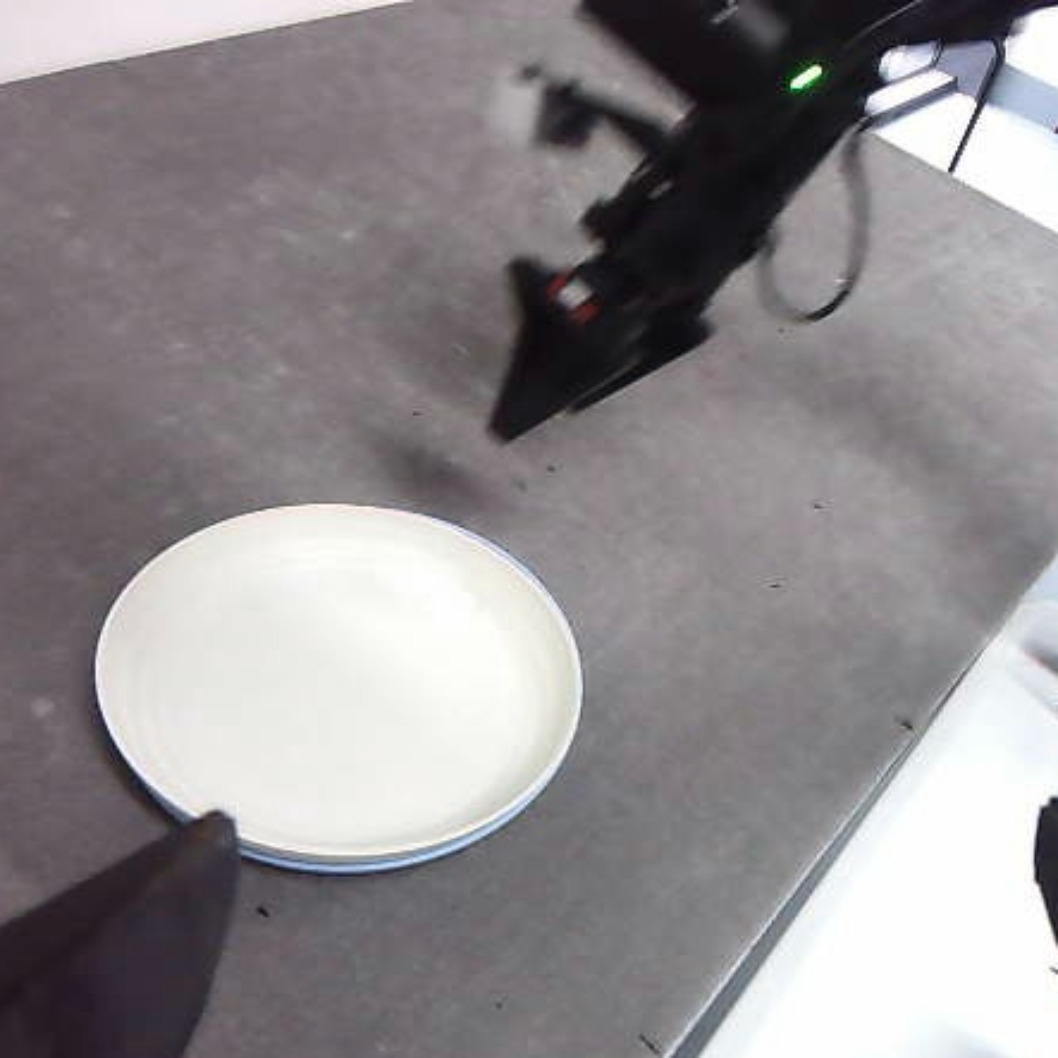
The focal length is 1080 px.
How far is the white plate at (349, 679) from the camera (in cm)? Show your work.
True size: about 20.9 cm
Edges: (96, 687), (581, 687)
Size in pixels = 581 - 96 = 485 px
Depth = focal length * true size / size in pixels = 1080 * 20.9 / 485 = 46.5 cm
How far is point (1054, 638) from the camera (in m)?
0.625
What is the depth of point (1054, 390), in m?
0.824
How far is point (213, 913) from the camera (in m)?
0.116
